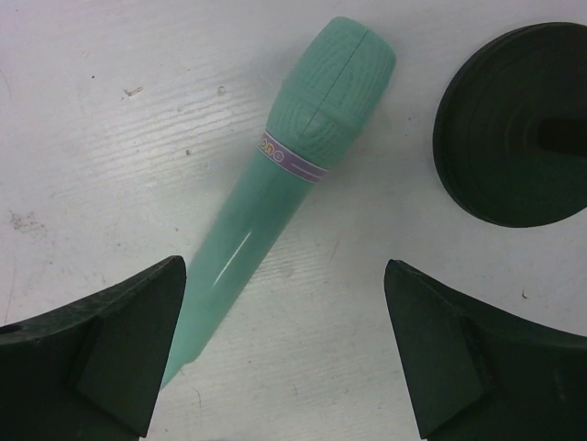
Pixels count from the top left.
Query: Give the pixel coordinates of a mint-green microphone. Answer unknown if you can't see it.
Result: (248, 239)
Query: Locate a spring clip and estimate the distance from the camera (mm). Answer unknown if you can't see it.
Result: unknown
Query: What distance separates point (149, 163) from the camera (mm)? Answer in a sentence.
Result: Seen from the camera, point (149, 163) lies at a depth of 204 millimeters.
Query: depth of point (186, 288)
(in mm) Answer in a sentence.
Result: Point (186, 288) sits 198 millimeters from the camera.
